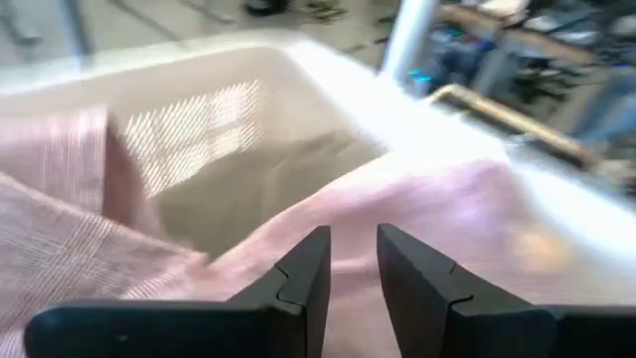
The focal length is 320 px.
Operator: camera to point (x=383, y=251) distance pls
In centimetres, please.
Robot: 9.3 cm.
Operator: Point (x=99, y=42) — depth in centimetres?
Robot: 232.3 cm.
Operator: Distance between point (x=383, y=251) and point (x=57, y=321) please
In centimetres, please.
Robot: 7.5 cm.
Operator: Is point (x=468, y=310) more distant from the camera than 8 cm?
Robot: No.
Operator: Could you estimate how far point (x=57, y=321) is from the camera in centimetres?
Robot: 3.5 cm.
